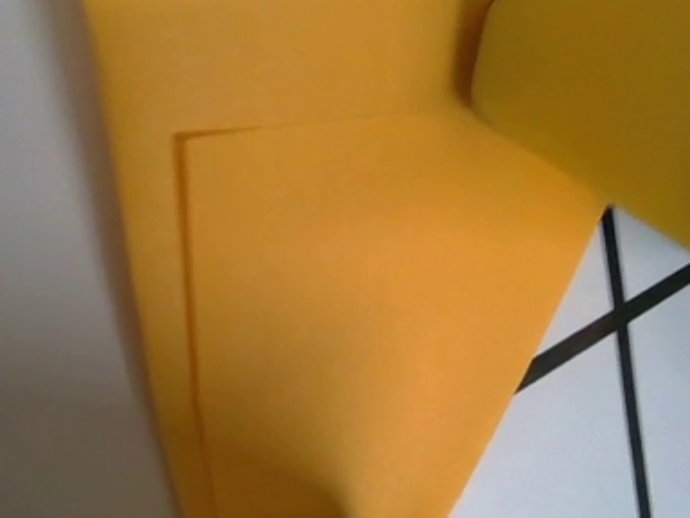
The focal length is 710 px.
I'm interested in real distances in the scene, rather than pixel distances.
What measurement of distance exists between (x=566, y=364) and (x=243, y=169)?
66 mm

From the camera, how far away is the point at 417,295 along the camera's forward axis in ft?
0.307

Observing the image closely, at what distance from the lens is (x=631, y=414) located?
126 mm

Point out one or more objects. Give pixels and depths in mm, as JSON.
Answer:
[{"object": "part-folded sheet", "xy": [315, 44], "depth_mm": 81}]

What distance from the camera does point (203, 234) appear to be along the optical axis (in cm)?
7.7

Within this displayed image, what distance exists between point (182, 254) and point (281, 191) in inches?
0.53

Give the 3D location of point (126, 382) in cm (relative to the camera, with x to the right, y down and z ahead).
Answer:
(-2.4, 1.3, 7.6)

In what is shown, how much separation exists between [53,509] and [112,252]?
2.8 centimetres

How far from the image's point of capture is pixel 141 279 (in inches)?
2.93

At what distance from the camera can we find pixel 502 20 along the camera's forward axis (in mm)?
85

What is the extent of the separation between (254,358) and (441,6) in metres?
0.048

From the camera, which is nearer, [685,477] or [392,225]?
[392,225]

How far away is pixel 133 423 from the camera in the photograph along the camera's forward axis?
3.03 inches

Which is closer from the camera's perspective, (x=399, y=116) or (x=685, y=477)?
(x=399, y=116)

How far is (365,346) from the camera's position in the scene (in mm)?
90

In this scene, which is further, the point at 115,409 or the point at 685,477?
the point at 685,477

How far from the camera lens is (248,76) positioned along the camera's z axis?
7.7 cm

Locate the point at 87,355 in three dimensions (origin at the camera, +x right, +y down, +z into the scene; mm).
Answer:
(-27, 10, 73)
